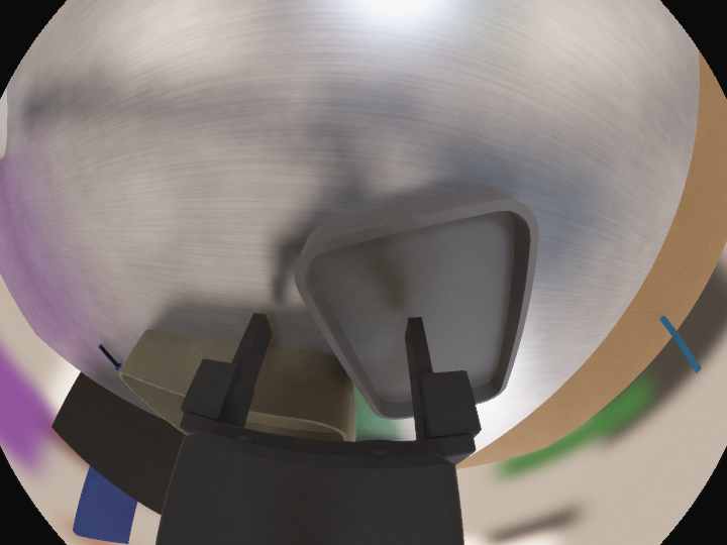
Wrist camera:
In terms of distance from the camera, does the point at (x=117, y=138) exceed the bolt @ (x=110, y=357)? (Y/N)
N
Measure how far the tray @ (x=428, y=281) and the bolt @ (x=110, y=357) are from each other.
13.7 inches
Which of the point at (x=246, y=174) and the tray @ (x=428, y=281) is at the greater distance from the camera?
the tray @ (x=428, y=281)
depth from camera for the point at (x=94, y=214)
3.3 inches
camera to the point at (x=337, y=307) distance pls
4.4 inches
What depth does the camera see the point at (x=484, y=273) at?
3.9 inches
